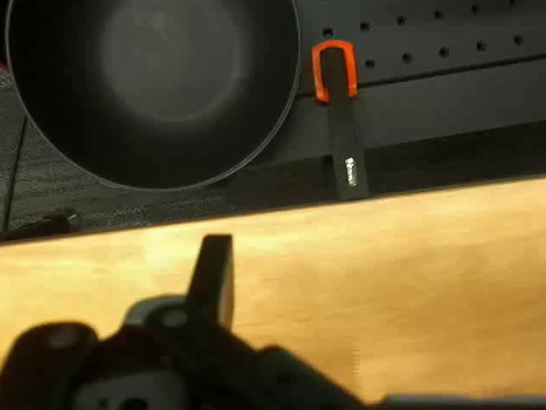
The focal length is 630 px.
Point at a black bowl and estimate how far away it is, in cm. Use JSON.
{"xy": [156, 38], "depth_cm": 50.4}
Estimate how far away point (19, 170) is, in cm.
139.7
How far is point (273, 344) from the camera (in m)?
0.444
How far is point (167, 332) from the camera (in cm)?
11.1
